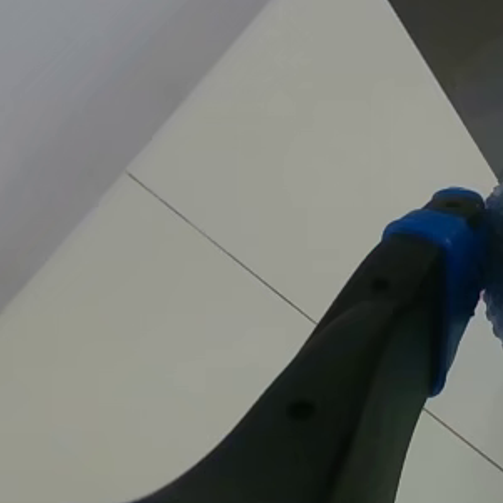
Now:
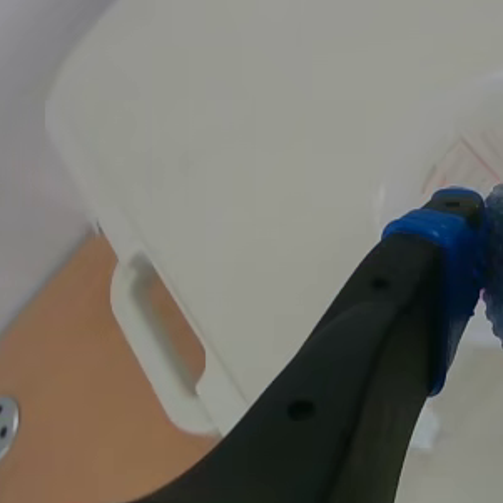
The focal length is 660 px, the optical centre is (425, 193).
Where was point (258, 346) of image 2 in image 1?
out of view
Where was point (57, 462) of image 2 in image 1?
out of view
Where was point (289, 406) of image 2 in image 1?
on the gripper
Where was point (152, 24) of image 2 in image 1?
[5, 406]
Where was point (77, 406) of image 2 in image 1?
out of view
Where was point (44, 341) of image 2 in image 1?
out of view
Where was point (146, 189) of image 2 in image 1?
out of view
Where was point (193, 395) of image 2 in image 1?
out of view
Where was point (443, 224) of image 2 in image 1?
on the gripper
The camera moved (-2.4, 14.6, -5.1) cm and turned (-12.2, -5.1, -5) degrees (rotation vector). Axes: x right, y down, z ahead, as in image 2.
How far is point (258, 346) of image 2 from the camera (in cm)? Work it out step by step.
In image 1: out of view, so can't triangulate
Estimated depth ≈ 33.1 cm
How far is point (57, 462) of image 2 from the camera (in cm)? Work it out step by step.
In image 1: out of view, so can't triangulate
Estimated depth ≈ 65.0 cm
